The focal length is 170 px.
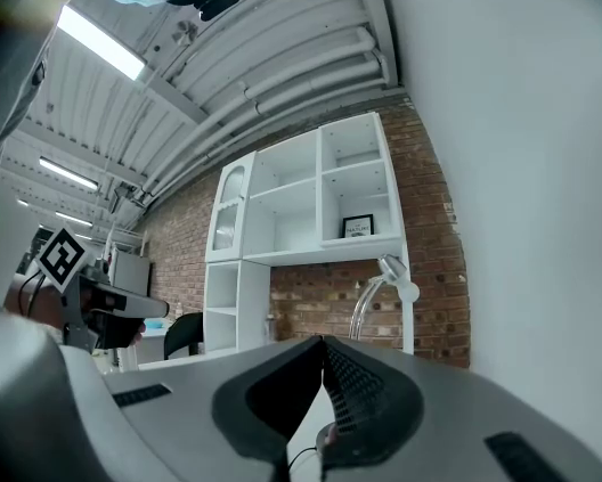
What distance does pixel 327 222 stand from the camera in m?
0.68

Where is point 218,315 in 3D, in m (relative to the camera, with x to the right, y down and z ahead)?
(-0.482, 0.412, 0.900)

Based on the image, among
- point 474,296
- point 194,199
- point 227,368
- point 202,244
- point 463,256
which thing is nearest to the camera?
point 227,368

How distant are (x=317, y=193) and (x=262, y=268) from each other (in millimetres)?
504

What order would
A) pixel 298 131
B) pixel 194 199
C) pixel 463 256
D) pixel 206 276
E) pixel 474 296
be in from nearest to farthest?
1. pixel 474 296
2. pixel 463 256
3. pixel 206 276
4. pixel 298 131
5. pixel 194 199

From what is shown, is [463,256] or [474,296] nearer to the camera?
[474,296]

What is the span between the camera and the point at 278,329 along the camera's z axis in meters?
0.95

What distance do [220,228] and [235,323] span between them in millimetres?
574

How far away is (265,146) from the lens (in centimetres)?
152.5

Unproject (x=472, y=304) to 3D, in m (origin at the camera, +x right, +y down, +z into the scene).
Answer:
(0.732, 0.266, 0.492)

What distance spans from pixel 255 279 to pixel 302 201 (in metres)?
0.48

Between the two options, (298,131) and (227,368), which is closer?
(227,368)

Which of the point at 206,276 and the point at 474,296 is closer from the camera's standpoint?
the point at 474,296

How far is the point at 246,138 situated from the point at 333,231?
153.8 centimetres

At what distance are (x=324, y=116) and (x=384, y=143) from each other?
3.105ft

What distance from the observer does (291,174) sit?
1139 millimetres

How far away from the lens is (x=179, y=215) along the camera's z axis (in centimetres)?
206.4

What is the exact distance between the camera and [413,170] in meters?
0.81

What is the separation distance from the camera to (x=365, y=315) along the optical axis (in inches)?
29.40

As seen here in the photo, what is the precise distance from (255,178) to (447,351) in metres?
1.33

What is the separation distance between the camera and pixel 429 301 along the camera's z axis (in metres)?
0.62

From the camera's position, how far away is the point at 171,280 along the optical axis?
1.78 metres

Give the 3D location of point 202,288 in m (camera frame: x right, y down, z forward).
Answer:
(-0.887, 0.409, 1.421)
